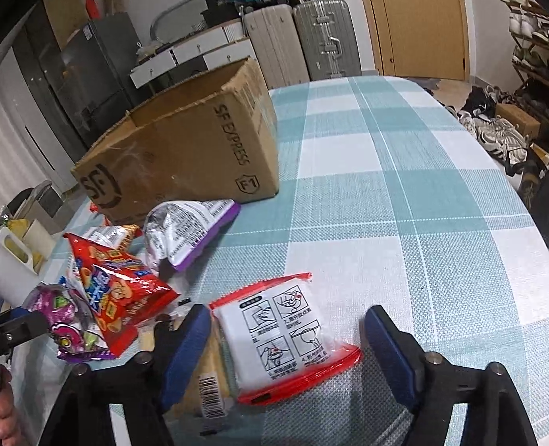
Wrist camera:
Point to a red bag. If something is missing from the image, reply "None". 116,290
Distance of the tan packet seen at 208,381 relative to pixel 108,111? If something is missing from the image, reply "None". 260.1 cm
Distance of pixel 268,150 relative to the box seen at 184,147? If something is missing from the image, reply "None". 7.3 cm
